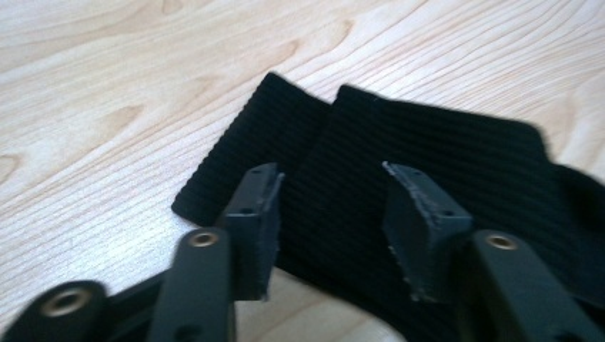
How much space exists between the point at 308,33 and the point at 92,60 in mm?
109

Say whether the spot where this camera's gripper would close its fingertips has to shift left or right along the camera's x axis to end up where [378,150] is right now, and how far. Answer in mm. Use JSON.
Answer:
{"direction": "right", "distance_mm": 18}

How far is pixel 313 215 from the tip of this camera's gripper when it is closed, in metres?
0.017

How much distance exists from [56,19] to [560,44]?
10.69 inches

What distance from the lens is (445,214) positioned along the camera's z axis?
7.1 centimetres

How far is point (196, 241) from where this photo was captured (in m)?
0.065

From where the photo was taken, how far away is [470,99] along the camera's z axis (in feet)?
0.496

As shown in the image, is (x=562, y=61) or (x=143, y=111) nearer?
(x=143, y=111)

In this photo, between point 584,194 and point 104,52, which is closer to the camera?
point 584,194

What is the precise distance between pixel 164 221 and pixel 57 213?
0.042 m

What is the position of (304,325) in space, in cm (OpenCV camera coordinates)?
(0.1, 5.3, 10.5)

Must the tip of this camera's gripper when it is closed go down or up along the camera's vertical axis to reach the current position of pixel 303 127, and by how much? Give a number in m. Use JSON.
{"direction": "up", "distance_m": 0.024}

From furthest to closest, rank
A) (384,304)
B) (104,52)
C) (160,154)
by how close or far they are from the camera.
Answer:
(104,52) → (160,154) → (384,304)

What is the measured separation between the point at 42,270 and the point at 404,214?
12.5 centimetres

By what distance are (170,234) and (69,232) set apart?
0.124 ft

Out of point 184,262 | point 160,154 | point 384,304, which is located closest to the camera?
point 184,262

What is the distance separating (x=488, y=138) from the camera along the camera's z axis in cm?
9.6

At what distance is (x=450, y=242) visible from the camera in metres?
0.069

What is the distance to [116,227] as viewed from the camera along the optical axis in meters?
0.117

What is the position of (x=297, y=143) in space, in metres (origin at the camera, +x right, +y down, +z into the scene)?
(-0.002, -0.011, 0.116)

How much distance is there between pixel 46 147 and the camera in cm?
12.9

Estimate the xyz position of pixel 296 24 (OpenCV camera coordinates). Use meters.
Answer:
(-0.004, -0.079, 0.167)

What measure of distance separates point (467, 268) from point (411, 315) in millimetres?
30

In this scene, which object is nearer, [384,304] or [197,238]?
[197,238]

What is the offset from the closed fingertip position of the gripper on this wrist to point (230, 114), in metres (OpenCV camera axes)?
(-0.042, -0.033, 0.027)

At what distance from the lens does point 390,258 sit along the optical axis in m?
0.092

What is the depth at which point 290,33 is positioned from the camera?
164 mm
